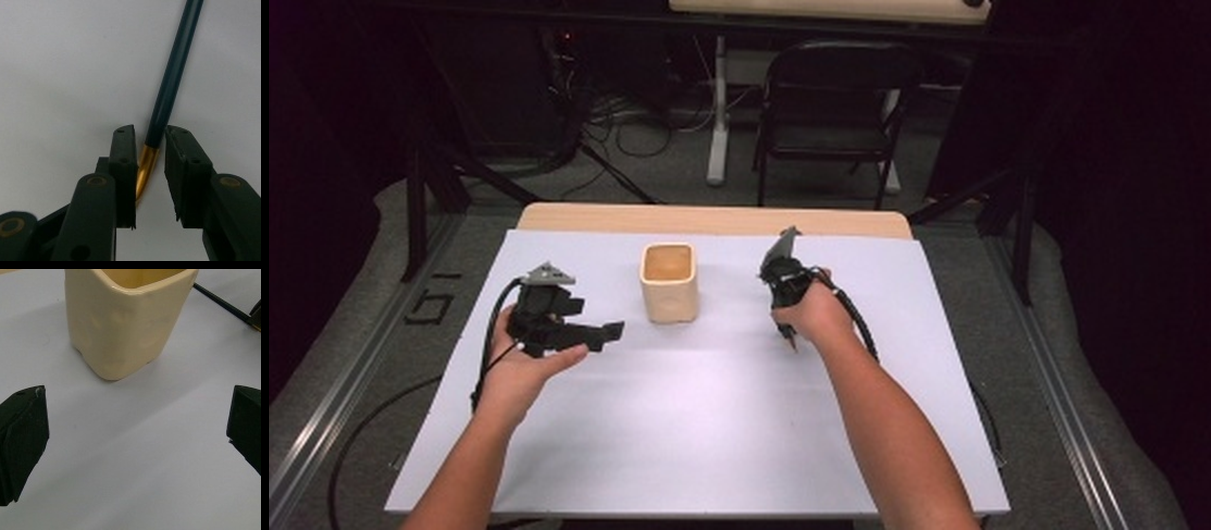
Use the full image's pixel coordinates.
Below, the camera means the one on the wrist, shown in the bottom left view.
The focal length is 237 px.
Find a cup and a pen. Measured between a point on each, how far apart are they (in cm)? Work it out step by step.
Cup: pixel (127, 318), depth ≈ 16.5 cm
Pen: pixel (224, 305), depth ≈ 33.0 cm
Offset in the image plane ≈ 15.8 cm
Depth offset = 33.0 - 16.5 = 16.5 cm
Distance = √(offset in the image plane² + depth offset²) = √(15.8² + 16.5²) = 22.8 cm
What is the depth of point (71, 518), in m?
0.183
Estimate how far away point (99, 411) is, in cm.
22.9
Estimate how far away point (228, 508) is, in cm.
20.5
